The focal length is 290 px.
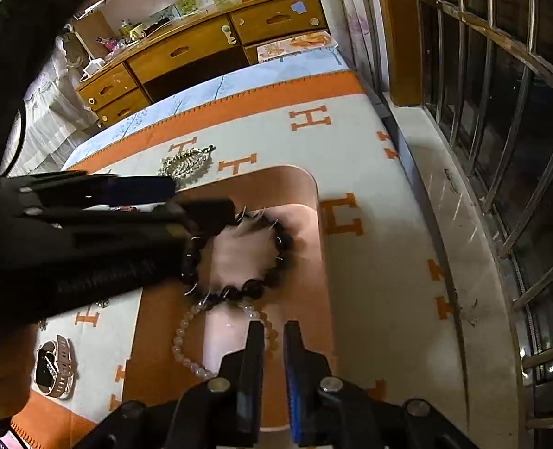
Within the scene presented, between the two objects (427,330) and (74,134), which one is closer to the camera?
(427,330)

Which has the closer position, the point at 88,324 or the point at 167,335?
the point at 167,335

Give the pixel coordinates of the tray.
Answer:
(308,196)

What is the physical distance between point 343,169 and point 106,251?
0.709 feet

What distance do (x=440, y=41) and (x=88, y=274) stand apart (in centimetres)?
81.5

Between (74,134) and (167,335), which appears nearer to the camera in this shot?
(167,335)

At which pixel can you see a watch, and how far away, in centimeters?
(56, 365), 19.5 centimeters

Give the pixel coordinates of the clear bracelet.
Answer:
(190,344)

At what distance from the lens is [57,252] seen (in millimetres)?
66

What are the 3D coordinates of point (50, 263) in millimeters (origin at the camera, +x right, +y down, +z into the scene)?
(-63, 9, 60)

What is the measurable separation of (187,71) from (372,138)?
114.3 cm

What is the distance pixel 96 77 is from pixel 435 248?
144.4 cm

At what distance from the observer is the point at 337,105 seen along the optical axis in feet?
1.034

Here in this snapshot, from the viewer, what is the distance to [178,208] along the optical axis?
0.433 feet

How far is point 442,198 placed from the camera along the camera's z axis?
60.8 cm

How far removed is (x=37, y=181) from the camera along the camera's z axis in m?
0.123

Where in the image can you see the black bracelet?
[241,261]

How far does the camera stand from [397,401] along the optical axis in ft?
0.435

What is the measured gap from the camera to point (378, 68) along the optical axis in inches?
37.46

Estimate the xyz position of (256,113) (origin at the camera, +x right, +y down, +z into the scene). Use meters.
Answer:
(-0.026, -0.148, 0.356)

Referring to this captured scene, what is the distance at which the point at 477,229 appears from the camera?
0.532 m
